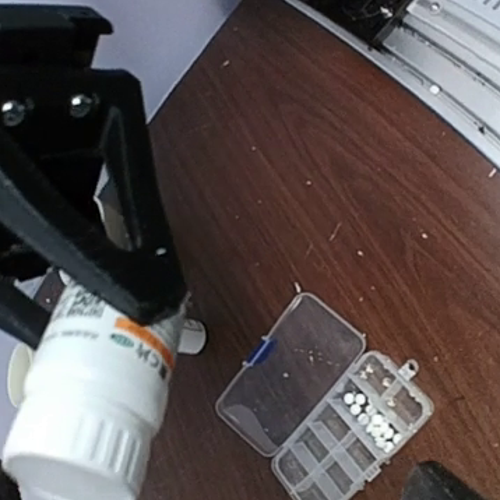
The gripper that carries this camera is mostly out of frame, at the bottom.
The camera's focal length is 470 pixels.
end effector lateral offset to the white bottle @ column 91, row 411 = Left: 2.5 cm.
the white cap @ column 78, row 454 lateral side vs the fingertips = Left.
